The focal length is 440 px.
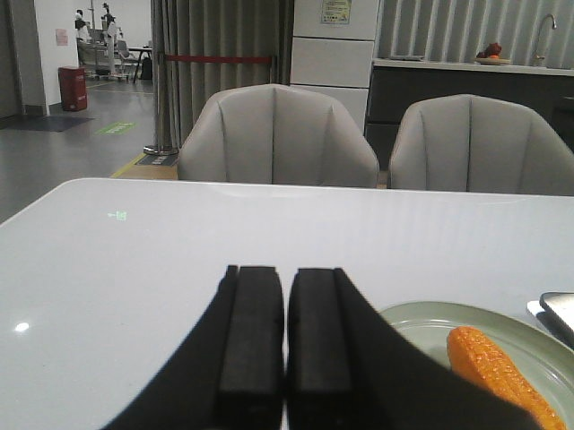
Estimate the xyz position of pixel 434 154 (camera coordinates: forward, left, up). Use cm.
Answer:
(115.8, -38.5, 10.7)

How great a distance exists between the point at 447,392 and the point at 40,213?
0.73 meters

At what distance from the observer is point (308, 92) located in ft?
3.85

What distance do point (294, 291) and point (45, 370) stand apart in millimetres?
356

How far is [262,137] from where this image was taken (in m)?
1.14

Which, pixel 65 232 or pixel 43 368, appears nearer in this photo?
pixel 43 368

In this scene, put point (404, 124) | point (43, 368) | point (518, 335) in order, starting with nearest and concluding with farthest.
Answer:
1. point (43, 368)
2. point (518, 335)
3. point (404, 124)

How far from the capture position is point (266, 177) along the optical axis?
3.795ft

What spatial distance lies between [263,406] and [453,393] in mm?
30

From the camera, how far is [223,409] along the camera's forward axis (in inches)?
2.81

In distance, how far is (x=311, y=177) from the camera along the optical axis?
3.734 feet

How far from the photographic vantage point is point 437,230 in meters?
0.70

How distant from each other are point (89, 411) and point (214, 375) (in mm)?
322

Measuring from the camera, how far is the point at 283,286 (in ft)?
1.68

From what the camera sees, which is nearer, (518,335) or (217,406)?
(217,406)

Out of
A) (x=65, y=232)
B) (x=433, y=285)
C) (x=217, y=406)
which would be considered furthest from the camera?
(x=65, y=232)

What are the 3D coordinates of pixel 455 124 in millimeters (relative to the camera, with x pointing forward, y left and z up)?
(1175, -445, 189)

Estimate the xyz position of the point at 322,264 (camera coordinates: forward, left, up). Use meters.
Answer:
(0.573, -0.045, -0.091)

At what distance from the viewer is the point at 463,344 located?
0.36 metres

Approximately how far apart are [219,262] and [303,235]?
147 mm

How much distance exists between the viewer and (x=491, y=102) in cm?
118.7

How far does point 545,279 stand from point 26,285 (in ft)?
2.04

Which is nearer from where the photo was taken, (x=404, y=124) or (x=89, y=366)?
(x=89, y=366)
